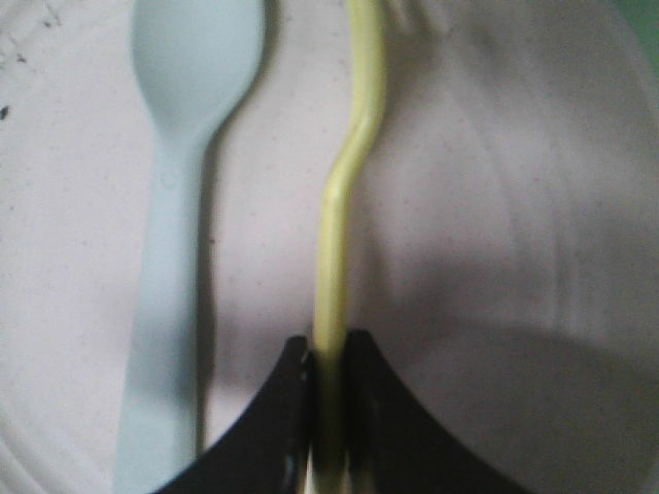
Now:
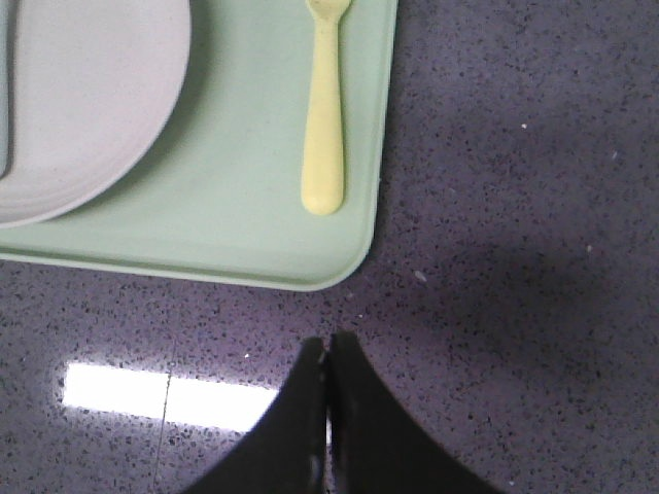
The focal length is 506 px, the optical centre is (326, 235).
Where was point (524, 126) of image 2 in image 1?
out of view
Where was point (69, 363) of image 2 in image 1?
out of view
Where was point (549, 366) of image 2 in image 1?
out of view
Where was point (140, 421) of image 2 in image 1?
out of view
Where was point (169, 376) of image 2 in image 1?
out of view
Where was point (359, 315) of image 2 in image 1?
out of view
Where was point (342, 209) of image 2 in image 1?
out of view
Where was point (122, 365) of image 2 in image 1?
out of view
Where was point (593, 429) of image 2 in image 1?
out of view
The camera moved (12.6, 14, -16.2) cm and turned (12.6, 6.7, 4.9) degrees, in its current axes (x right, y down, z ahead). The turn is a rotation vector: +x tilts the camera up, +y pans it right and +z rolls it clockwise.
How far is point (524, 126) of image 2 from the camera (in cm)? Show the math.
Same point in image 1: out of view, so can't triangulate
Depth ≈ 27.0 cm
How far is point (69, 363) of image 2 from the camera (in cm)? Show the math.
Same point in image 1: out of view, so can't triangulate
Depth ≈ 26.3 cm
